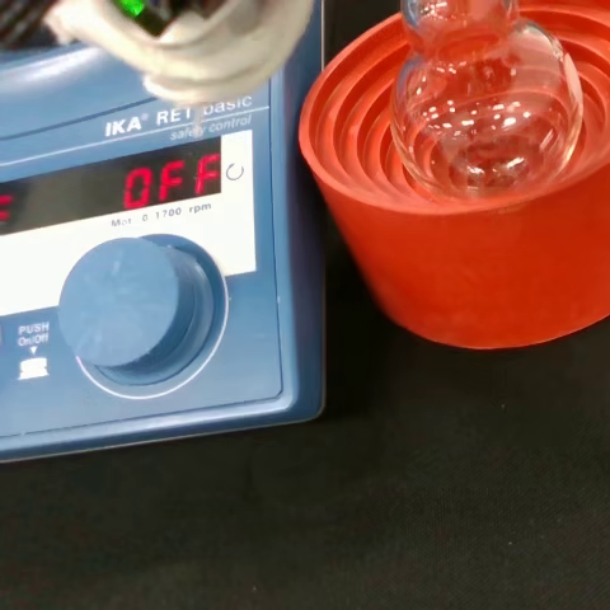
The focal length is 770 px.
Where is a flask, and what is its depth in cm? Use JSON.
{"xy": [487, 102], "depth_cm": 18.8}
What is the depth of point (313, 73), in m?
0.223
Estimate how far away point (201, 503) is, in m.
0.197
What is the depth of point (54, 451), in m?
0.189
